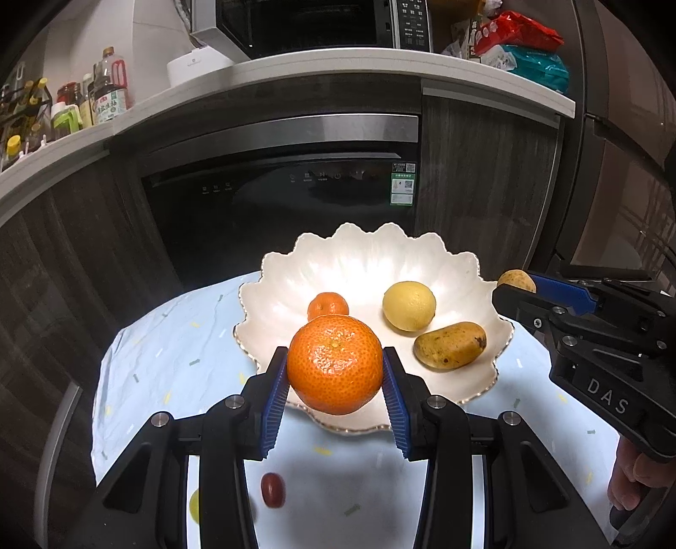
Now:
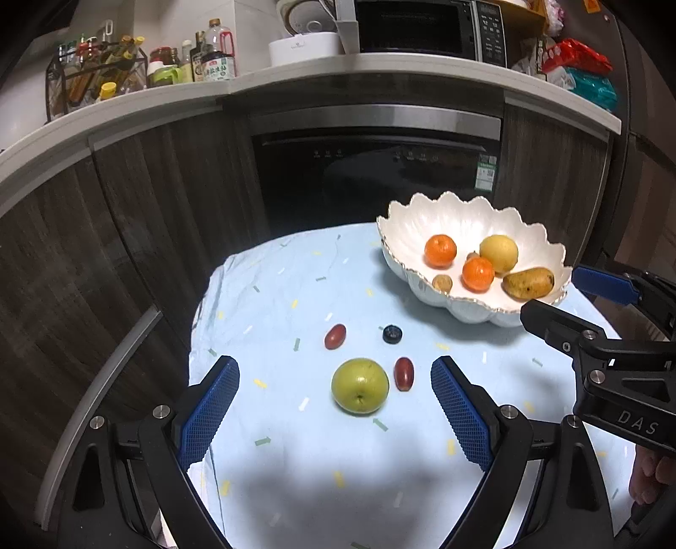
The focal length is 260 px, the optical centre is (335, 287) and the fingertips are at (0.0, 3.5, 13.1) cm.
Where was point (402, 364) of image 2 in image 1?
[269, 481]
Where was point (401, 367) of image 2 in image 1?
[268, 484]
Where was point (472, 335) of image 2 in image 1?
[360, 437]
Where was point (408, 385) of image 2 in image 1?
[279, 503]
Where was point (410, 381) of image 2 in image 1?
[280, 498]
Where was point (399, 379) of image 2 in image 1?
[267, 498]
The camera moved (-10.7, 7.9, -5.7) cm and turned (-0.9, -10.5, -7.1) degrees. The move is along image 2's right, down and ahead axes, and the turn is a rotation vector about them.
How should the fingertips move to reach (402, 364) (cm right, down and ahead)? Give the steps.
Match in image 1: (269, 481)
Lens distortion: too large to triangulate
Estimated depth: about 23.1 cm
Right of the camera: about 6.3 cm
Down from the camera: about 7.2 cm
Offset = (right, down, depth) - fingertips = (6.3, 7.2, 23.1) - (0.0, 3.5, 13.1) = (6.3, 3.7, 10.0) cm
Between the fingers? no
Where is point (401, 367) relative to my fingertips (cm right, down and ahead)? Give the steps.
Match in image 1: (268, 484)
Lens distortion: too large to triangulate
Estimated depth: about 22.9 cm
Right of the camera: about 6.2 cm
Down from the camera: about 7.4 cm
Offset = (right, down, depth) - fingertips = (6.2, 7.4, 22.9) - (0.0, 3.5, 13.1) = (6.2, 3.9, 9.8) cm
Between the fingers? no
